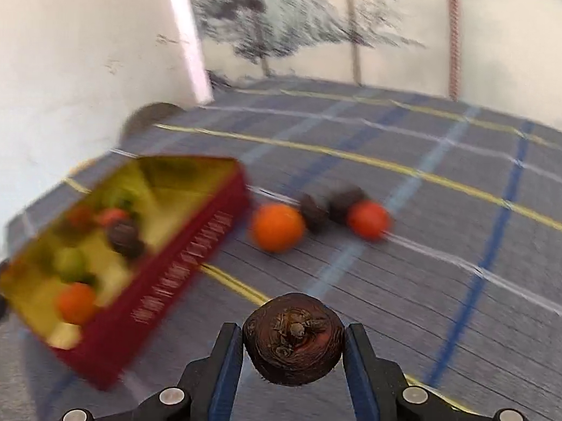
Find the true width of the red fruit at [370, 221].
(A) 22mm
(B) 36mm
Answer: B
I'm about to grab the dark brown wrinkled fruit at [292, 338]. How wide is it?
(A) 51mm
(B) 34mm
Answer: B
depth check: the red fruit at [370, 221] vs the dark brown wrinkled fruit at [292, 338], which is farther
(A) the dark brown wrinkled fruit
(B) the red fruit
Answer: B
